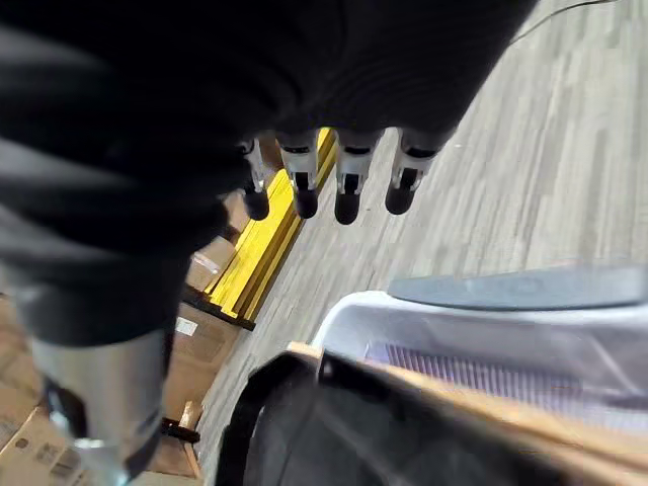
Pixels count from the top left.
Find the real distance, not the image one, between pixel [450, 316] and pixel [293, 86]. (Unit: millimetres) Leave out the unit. 246
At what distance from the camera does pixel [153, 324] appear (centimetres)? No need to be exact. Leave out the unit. 8
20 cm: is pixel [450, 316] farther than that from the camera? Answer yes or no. yes
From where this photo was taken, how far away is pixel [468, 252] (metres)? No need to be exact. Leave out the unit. 0.86
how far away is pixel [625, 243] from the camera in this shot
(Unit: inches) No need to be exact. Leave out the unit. 24
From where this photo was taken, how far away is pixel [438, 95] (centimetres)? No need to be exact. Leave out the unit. 9
